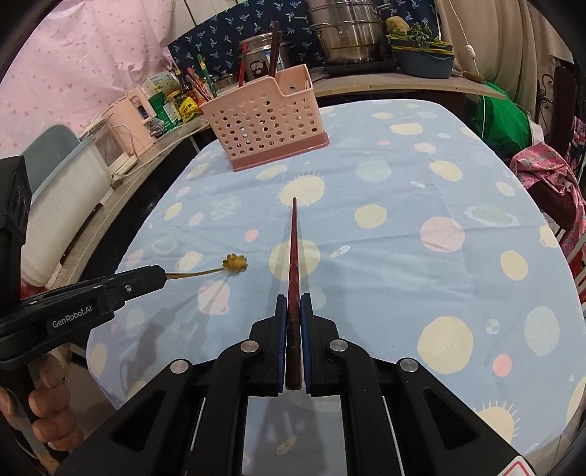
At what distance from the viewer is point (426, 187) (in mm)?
230

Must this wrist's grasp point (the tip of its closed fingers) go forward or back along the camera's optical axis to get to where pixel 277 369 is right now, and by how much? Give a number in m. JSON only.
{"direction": "back", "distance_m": 0.061}

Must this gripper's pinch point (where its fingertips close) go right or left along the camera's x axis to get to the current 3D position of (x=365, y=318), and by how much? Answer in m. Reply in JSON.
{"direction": "right", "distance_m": 0.055}

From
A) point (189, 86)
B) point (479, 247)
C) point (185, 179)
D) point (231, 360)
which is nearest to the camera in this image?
point (231, 360)

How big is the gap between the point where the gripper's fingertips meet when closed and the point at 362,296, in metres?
0.07

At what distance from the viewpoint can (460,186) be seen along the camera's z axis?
0.22m

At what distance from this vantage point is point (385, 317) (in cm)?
16.2

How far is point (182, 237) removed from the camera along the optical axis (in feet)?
1.05

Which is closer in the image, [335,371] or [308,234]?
[335,371]

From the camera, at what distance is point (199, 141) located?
0.75 metres

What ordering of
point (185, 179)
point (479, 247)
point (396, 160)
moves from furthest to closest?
point (185, 179)
point (396, 160)
point (479, 247)

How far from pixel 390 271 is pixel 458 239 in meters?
0.08

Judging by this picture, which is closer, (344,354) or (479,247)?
(344,354)

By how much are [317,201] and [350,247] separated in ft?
0.28

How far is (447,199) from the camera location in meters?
0.21

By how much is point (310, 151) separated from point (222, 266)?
0.770 ft

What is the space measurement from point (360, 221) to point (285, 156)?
8.15 inches

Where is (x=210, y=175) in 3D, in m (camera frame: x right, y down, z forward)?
(-0.173, -0.144, 0.428)

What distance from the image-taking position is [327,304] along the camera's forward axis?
18.6cm

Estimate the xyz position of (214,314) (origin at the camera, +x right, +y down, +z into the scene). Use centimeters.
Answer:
(-8.2, 7.0, 21.4)

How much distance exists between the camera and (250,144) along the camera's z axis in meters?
0.36

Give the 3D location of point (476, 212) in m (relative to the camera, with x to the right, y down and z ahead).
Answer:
(0.199, -0.037, 0.188)

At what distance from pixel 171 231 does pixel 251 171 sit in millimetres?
173

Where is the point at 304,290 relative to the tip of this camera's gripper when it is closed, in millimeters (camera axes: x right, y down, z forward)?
(7, 4, 73)

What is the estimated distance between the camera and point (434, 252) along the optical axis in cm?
17.9

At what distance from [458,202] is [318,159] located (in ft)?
0.70

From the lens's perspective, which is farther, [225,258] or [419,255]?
[225,258]
